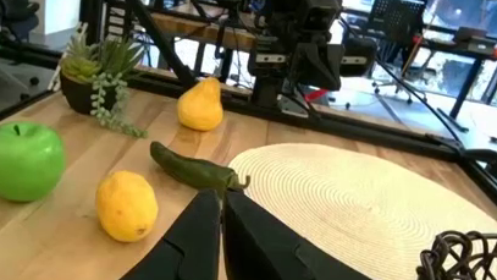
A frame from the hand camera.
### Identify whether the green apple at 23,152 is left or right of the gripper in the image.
left

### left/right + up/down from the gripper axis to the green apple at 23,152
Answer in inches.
6.6 in left, 3.2 in down

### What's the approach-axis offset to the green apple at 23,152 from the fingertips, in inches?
9.8 in

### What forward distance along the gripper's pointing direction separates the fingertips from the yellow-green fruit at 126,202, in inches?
8.6 in

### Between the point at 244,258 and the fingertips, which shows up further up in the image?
the fingertips

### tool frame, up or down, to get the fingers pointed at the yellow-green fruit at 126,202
down

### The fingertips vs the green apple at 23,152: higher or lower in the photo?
lower

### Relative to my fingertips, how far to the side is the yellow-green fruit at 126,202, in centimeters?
6.9 cm left

